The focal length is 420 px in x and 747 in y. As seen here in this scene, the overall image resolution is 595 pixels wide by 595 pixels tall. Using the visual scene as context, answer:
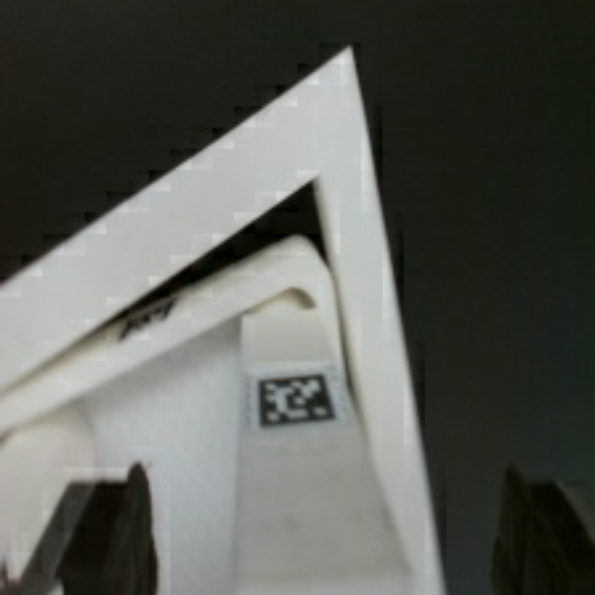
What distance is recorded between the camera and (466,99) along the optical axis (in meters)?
0.193

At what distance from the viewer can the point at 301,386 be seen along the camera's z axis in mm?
121

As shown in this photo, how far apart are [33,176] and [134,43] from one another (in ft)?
0.168

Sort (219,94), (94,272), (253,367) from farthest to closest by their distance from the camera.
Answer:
(219,94) → (94,272) → (253,367)

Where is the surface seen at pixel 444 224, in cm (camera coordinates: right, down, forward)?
(6.8, -1.8, 19.9)

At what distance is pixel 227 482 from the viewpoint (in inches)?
7.83

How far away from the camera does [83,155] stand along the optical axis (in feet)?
0.566

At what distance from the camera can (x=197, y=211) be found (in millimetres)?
157

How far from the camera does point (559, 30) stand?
0.639 ft

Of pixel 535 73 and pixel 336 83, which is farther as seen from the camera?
pixel 535 73

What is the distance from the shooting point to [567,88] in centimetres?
19.9

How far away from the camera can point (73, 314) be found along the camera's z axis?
0.155 metres

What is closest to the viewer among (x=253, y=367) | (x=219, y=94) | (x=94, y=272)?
(x=253, y=367)

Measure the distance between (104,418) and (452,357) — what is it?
164 mm

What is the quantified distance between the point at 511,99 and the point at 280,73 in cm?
10.8

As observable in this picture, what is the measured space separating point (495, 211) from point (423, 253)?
1.45 inches

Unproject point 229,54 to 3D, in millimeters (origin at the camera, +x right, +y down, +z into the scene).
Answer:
(-30, -56, 176)

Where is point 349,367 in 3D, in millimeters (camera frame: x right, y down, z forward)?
(20, 18, 178)

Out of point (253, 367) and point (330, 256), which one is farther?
point (330, 256)

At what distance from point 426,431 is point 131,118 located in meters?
0.160

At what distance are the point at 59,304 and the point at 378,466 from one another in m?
0.130

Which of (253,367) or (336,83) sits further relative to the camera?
(336,83)

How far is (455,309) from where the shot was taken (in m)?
0.205
